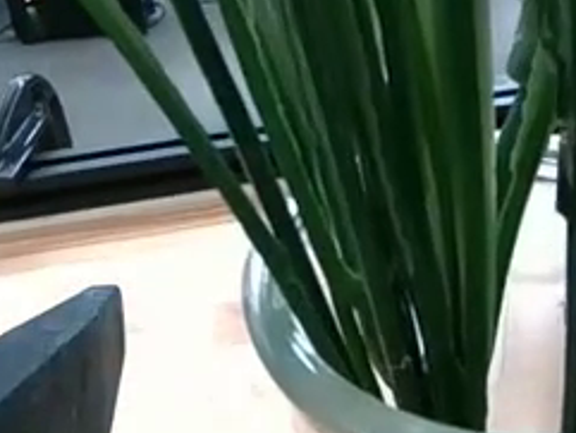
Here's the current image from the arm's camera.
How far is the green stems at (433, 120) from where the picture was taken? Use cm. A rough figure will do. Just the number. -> 7
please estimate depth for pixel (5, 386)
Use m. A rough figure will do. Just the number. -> 0.08
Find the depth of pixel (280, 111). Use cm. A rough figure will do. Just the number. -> 7
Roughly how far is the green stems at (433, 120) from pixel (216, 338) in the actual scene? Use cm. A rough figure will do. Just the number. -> 21
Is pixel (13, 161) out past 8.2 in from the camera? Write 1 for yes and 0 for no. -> 1
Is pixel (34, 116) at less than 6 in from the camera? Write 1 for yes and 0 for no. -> 0
